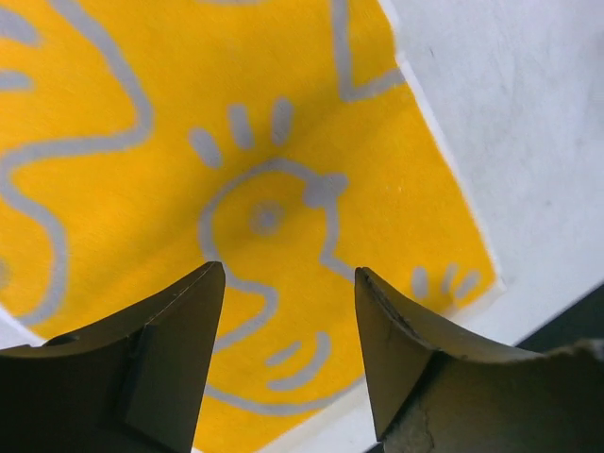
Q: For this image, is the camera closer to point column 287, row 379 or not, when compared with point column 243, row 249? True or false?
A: False.
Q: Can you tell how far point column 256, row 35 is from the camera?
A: 17.3 centimeters.
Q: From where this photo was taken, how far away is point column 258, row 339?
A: 23.0 centimeters.
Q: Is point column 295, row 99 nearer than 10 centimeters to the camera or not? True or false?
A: False.
